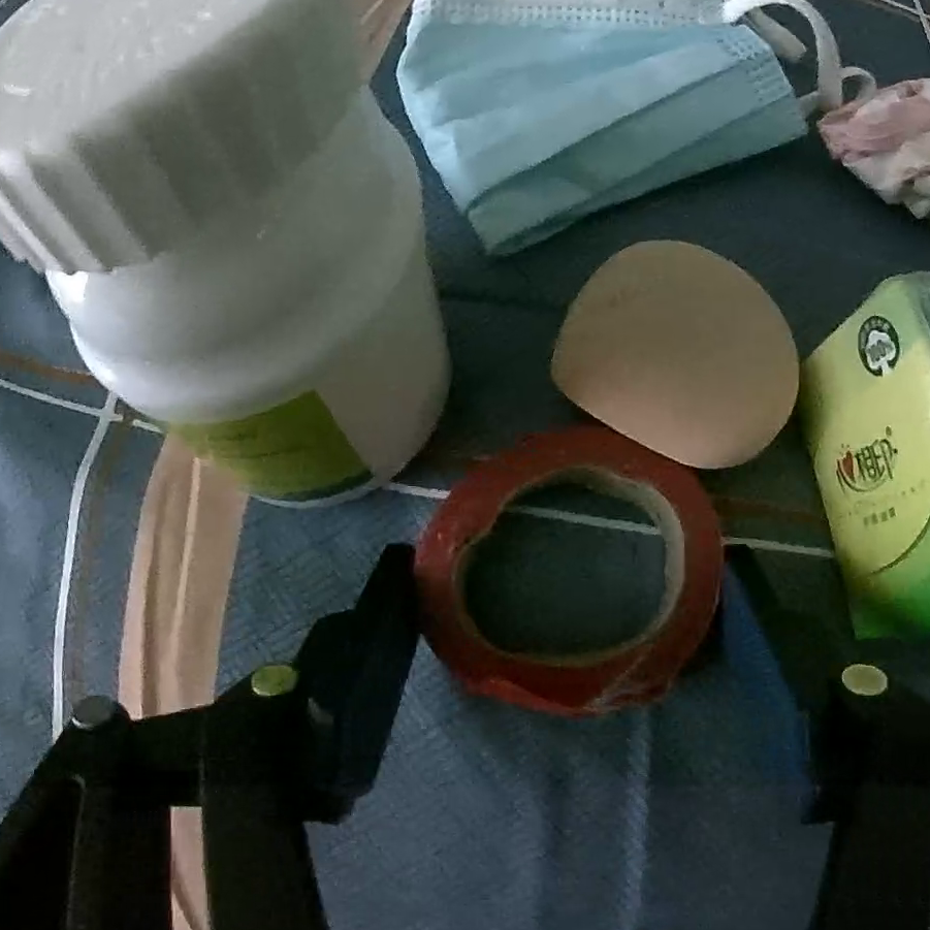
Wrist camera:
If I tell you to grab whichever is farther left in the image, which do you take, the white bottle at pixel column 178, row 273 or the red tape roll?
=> the white bottle
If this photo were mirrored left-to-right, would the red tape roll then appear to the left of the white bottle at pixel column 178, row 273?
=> yes
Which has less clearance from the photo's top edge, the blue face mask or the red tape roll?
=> the blue face mask
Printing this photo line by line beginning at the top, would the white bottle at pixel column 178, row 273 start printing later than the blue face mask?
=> yes
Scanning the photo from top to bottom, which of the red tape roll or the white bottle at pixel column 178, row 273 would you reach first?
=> the white bottle
